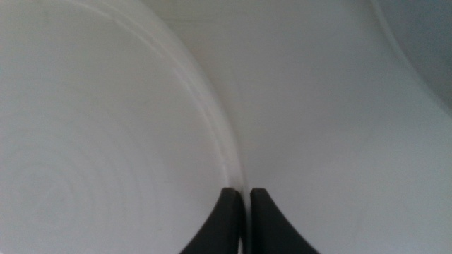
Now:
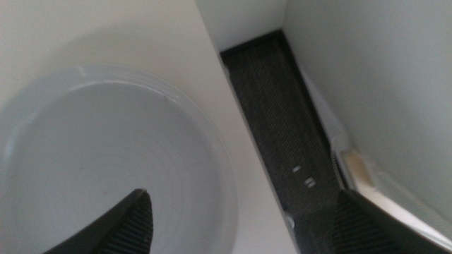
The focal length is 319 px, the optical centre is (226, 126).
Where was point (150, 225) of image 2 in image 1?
on the gripper
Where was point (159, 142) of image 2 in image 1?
out of view
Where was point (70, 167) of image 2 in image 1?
out of view
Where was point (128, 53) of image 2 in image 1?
out of view
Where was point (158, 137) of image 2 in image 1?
out of view
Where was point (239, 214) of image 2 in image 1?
out of view
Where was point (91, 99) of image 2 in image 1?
out of view
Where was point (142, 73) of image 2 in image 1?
out of view
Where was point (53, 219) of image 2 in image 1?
out of view
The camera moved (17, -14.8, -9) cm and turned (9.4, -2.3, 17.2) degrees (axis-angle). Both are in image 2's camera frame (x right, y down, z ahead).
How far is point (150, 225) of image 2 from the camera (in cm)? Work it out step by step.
In image 1: it moves with the camera, so can't triangulate
Depth ≈ 11.6 cm
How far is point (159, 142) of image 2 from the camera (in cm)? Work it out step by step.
In image 1: out of view, so can't triangulate
Depth ≈ 22.3 cm
